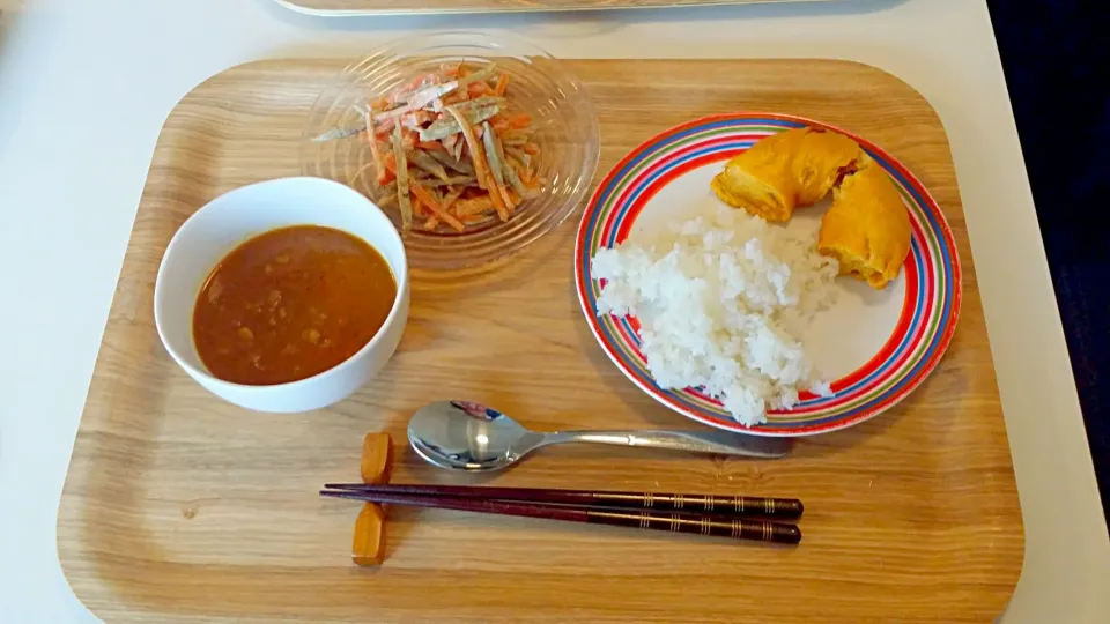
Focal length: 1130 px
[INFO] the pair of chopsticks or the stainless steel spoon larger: the pair of chopsticks
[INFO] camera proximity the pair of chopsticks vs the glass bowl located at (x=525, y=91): the pair of chopsticks
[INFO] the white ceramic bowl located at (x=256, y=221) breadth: 11.8cm
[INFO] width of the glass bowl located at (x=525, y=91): 16.2cm
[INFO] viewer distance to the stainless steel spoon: 53.7cm
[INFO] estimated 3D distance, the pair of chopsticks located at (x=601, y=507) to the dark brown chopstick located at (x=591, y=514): 0.7cm
